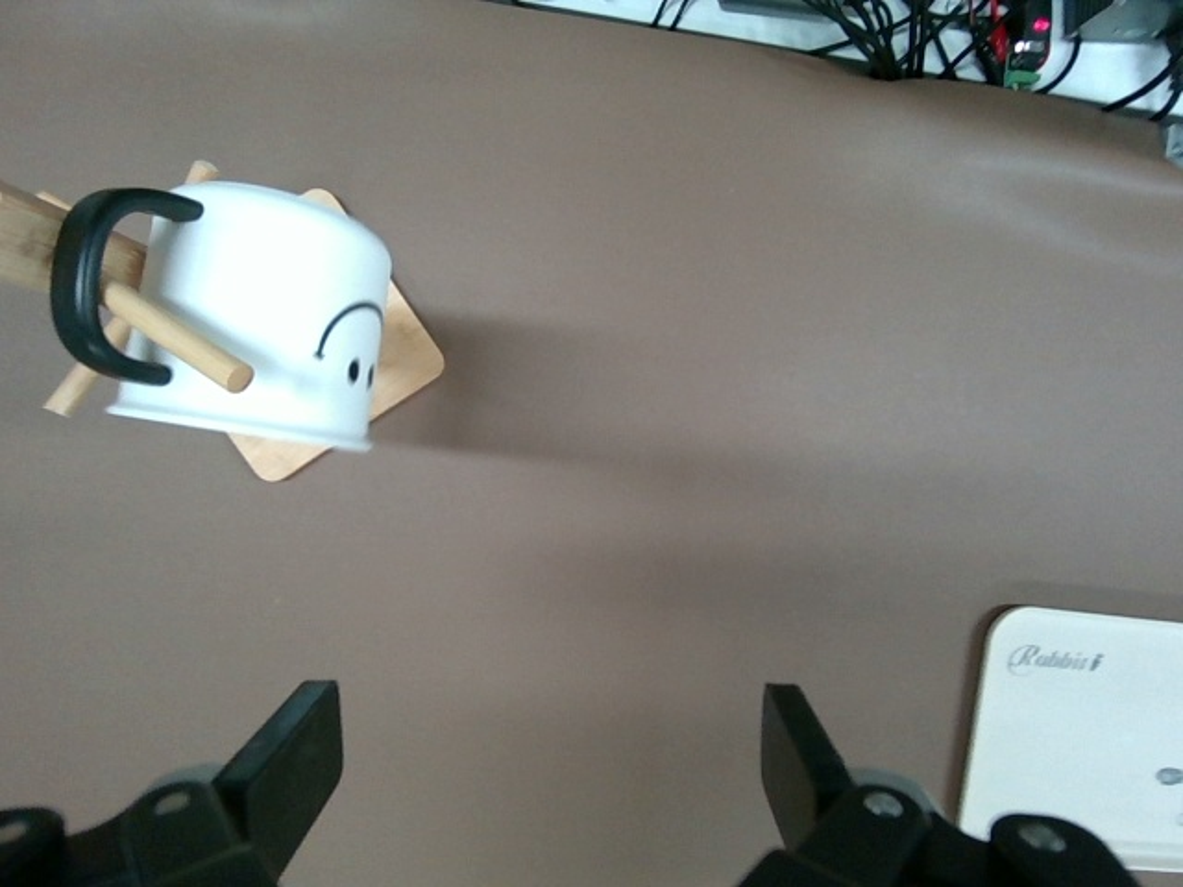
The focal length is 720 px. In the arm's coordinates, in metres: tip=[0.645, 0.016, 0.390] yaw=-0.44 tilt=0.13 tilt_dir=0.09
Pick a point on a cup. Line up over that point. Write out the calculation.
Cup: at (248, 313)
Going straight down, the gripper lands at: (527, 522)
Gap right in the picture ~ -0.098 m
Gap up in the picture ~ 0.111 m
Picture right, in the arm's axes = (cos(yaw), sin(yaw)) = (cos(-0.44), sin(-0.44)) = (0.905, -0.426)
Picture up, in the arm's axes = (-sin(yaw), cos(yaw)) = (0.426, 0.905)
Move = gap right * picture right + gap up * picture up = -0.098 * (0.905, -0.426) + 0.111 * (0.426, 0.905) = (-0.041, 0.142) m
Target = tip + move = (0.645, 0.016) + (-0.041, 0.142) = (0.604, 0.158) m
Distance to move = sqrt((-0.041)**2 + 0.142**2) = 0.148 m
Already lined up (within 0.02 m)? 0.148 >= 0.02, so no
